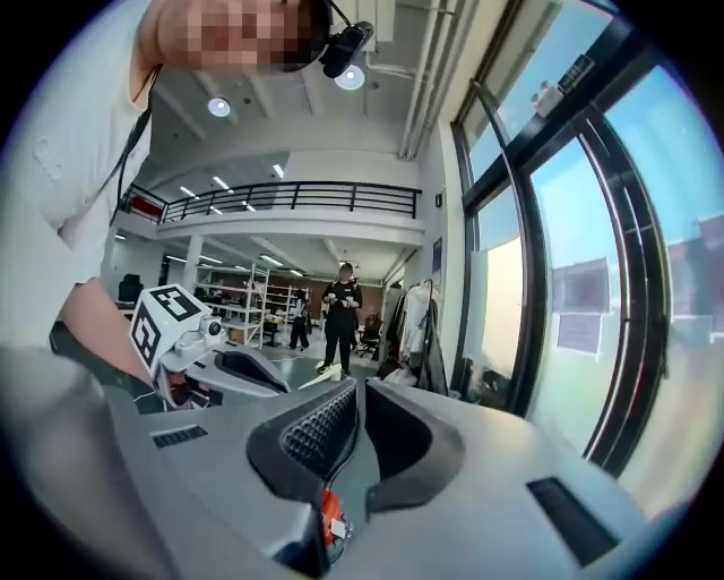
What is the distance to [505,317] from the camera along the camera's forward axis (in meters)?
1.280

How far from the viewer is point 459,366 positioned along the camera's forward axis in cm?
184.5

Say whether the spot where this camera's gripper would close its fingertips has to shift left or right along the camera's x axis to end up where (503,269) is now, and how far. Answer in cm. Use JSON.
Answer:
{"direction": "right", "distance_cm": 136.5}

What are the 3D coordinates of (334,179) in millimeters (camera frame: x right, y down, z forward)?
(-558, -2347, 3100)

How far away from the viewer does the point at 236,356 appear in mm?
176

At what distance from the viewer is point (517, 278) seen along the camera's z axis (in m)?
1.161

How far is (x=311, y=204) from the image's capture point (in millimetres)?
3116

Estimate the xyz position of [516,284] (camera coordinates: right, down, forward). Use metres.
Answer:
(1.325, -0.079, 1.169)

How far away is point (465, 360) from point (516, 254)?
52.90 inches

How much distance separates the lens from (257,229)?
3.032 m

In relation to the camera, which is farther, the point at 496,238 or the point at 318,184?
the point at 318,184

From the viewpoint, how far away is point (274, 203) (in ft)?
10.468

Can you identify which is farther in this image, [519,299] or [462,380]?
[462,380]

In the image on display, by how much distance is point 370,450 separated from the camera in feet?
3.497

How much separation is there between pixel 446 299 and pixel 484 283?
471 mm

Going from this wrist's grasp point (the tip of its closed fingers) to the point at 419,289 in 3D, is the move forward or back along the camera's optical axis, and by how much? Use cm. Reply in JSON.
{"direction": "forward", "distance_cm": 188.7}

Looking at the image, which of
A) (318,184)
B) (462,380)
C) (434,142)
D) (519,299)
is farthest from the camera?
(318,184)

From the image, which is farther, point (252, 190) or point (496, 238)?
point (252, 190)

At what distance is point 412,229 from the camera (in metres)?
2.858

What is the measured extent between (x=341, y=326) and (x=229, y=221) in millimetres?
3356

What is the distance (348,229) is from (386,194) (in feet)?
3.536

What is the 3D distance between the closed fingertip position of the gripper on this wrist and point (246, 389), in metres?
0.114

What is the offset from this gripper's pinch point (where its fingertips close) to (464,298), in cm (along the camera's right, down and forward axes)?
(125.7, 0.0, 179.2)

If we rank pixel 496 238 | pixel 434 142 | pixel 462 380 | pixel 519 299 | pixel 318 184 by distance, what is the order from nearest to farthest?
pixel 519 299 < pixel 496 238 < pixel 462 380 < pixel 434 142 < pixel 318 184

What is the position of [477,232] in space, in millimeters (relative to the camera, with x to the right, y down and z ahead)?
(1441, -760, 1814)

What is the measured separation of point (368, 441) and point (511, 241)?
2.160 meters

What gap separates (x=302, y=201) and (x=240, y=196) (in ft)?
5.991
